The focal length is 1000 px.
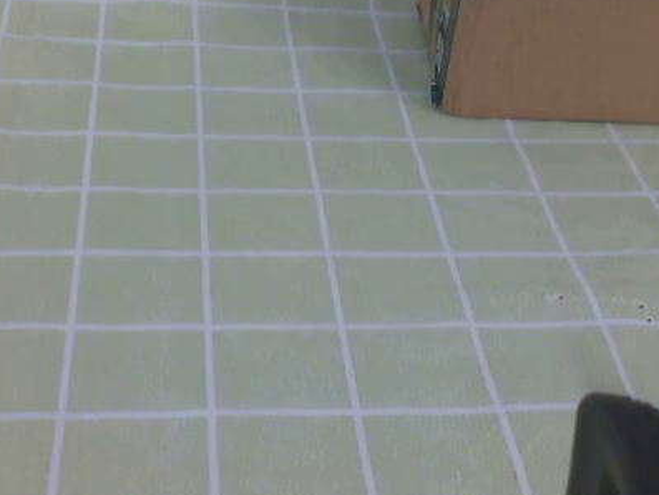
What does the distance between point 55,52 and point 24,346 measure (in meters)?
0.203

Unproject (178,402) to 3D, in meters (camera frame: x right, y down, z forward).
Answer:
(-0.051, 0.053, 0.340)

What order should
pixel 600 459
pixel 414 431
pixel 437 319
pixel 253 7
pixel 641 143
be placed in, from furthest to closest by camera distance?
pixel 253 7 > pixel 641 143 > pixel 437 319 > pixel 414 431 > pixel 600 459

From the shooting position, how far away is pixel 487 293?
1.299 ft

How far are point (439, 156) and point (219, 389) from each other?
6.76 inches

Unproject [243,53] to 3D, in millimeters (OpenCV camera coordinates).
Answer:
(-44, -99, 517)

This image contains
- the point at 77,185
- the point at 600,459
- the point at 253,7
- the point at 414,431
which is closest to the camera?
the point at 600,459

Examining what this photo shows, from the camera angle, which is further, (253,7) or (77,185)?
(253,7)

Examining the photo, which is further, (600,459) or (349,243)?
(349,243)

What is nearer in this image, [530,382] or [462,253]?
[530,382]

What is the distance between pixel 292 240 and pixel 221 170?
55 millimetres

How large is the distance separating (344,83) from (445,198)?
97mm

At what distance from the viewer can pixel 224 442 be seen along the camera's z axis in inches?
12.96

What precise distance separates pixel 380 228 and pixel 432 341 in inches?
2.59

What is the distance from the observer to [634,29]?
0.456 m

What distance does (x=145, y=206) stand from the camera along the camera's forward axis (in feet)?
1.372

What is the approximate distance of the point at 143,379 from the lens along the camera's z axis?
346mm

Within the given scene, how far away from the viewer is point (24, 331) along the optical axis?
1.176 feet

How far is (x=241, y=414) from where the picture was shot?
339mm

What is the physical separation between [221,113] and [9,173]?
10.4 cm

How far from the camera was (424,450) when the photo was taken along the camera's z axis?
33.5 cm

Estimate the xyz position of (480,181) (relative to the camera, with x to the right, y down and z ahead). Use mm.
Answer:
(67, -29, 451)

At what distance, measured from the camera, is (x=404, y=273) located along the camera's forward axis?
0.400 metres
